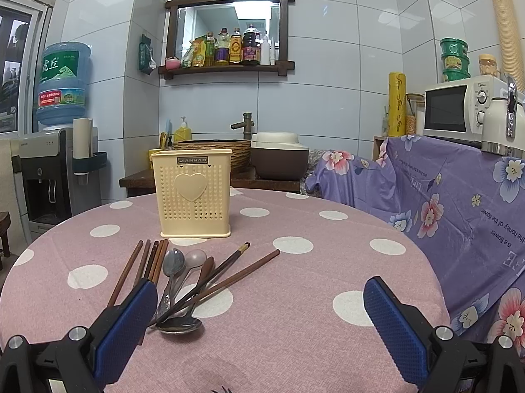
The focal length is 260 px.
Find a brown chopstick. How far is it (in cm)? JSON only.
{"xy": [137, 248], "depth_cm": 39.6}
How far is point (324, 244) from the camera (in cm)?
44.3
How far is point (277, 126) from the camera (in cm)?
138.9
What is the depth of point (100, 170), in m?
1.08
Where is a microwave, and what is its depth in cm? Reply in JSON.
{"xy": [455, 107], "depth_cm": 72.8}
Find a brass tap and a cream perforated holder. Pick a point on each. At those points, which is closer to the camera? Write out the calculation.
Brass tap: at (246, 124), depth ≈ 130.3 cm
Cream perforated holder: at (191, 178), depth ≈ 42.7 cm
Depths: 42.7 < 130.3
Closer: cream perforated holder
